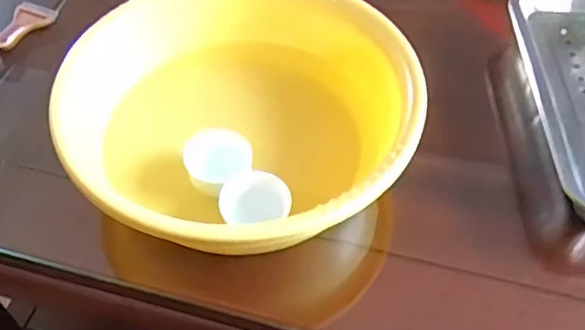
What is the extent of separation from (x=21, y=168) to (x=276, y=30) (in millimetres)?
341

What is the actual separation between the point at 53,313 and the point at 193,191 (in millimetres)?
475

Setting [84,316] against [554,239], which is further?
[84,316]

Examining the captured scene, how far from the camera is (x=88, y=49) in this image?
0.506 meters

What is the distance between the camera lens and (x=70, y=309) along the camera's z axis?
85.4 cm

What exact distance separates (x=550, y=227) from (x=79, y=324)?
670 mm

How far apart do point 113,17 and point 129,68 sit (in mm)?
51

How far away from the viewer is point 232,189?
0.468m

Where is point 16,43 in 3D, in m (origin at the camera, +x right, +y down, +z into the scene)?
(-0.309, -0.135, 0.639)

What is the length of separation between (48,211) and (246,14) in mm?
352

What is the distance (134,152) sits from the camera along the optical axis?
49.7 cm

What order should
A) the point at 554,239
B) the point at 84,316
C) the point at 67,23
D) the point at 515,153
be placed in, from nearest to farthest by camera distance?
the point at 554,239
the point at 515,153
the point at 67,23
the point at 84,316

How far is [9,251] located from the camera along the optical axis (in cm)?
68.3

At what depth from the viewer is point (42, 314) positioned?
831 mm

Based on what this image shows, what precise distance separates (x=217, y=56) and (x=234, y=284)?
21.0cm

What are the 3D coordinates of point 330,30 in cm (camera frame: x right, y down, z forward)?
(3.5, -12.5, 55.0)

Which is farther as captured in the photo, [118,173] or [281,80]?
[281,80]

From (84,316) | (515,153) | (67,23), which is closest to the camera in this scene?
(515,153)

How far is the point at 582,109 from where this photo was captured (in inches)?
21.75

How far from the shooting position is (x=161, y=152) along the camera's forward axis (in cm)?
50.9

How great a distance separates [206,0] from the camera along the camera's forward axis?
55.4 centimetres

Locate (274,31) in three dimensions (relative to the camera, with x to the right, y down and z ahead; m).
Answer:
(-0.018, -0.125, 0.553)

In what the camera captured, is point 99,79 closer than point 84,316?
Yes
